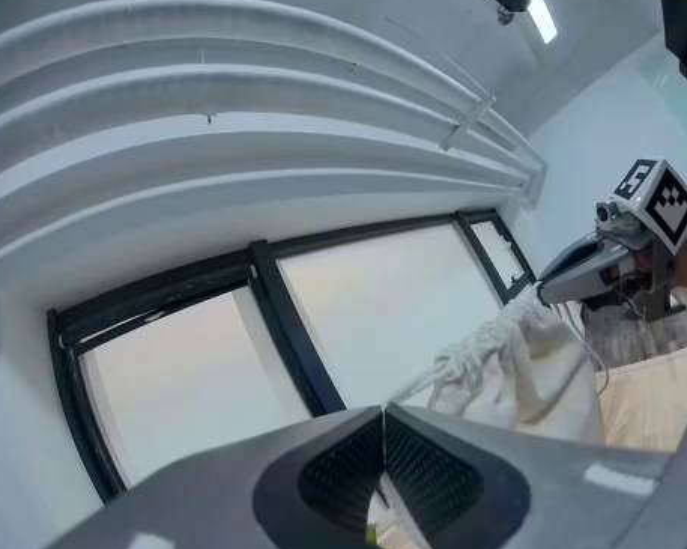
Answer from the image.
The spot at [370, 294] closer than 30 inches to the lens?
no
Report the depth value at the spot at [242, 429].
27 inches
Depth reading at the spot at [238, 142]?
30 inches
